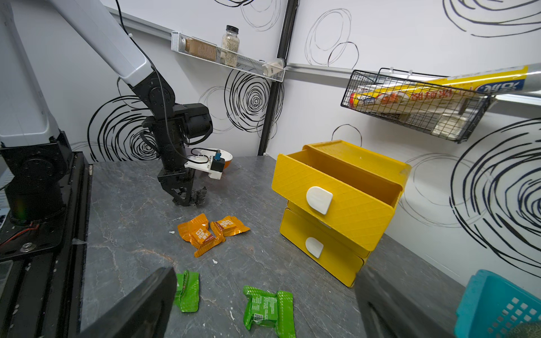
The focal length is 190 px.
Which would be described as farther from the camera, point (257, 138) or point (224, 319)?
point (257, 138)

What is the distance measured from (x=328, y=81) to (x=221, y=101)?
45.7cm

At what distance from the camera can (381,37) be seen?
0.604 meters

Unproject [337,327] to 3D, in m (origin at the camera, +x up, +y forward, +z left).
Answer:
(-0.246, 0.313, -0.120)

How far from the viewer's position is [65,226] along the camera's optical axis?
355mm

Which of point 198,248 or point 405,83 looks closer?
point 198,248

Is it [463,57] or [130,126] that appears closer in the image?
[463,57]

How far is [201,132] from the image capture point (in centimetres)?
44.8

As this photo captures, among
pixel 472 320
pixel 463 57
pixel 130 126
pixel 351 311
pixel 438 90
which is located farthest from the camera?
pixel 130 126

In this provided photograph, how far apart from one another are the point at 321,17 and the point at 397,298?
95.1 cm

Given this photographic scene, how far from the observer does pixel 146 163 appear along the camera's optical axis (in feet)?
2.101

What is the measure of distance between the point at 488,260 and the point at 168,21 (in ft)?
3.543

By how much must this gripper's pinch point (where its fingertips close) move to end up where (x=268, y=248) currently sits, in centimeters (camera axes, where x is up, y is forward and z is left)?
(-12.0, 33.6, -0.7)

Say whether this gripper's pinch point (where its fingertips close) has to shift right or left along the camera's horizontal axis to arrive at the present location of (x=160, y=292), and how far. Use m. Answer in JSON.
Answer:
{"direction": "left", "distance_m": 0.046}

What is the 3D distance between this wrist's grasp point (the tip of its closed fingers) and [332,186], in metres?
0.208

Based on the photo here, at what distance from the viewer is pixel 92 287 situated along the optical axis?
0.923 feet

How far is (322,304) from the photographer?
34.1 cm

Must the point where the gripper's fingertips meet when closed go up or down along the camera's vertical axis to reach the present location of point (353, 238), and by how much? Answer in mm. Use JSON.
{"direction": "down", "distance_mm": 44}

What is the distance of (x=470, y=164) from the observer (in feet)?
1.569

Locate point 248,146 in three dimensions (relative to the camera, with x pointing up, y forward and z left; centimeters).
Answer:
(10.6, 100.2, 9.0)

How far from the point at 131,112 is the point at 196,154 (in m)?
0.354

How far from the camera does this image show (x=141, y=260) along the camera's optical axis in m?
0.335

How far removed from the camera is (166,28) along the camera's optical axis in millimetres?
590

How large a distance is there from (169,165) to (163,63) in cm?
41.4

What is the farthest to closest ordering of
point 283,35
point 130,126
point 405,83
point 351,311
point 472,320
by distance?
point 283,35 > point 130,126 > point 405,83 > point 351,311 > point 472,320

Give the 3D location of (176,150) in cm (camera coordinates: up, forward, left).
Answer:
(3.7, 41.7, 19.5)

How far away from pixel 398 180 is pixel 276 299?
275 millimetres
